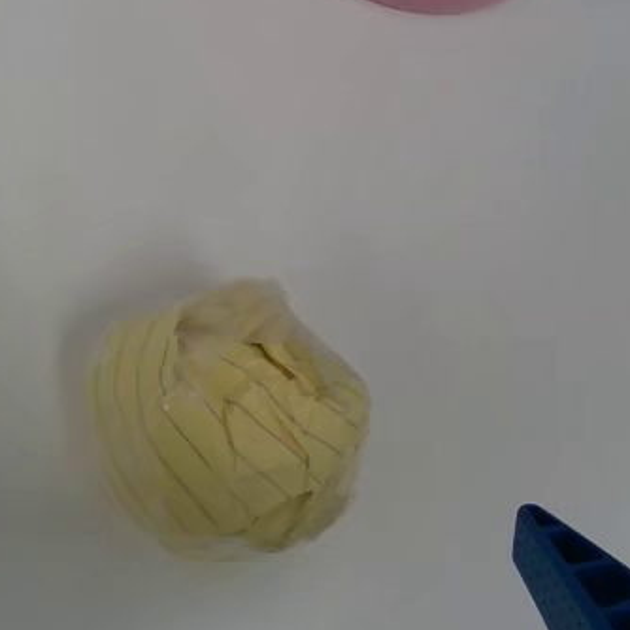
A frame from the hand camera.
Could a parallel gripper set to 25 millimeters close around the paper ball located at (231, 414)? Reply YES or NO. NO
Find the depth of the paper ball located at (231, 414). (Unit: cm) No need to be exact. It's about 15 centimeters away.
